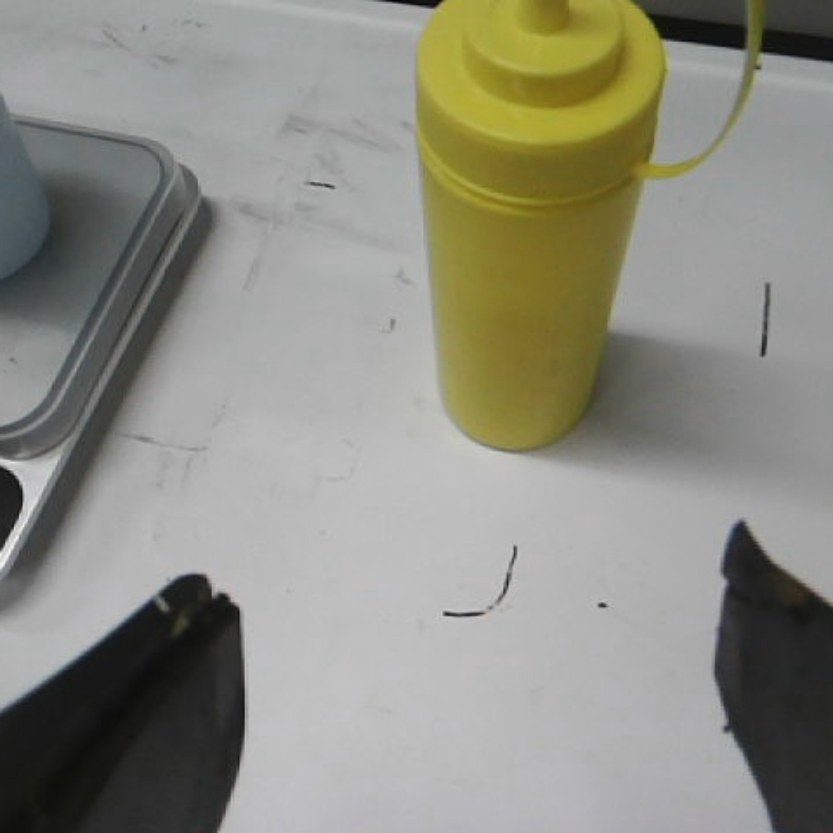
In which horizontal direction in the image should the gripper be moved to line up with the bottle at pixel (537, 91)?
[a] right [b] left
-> a
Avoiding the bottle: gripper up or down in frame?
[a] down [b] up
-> a
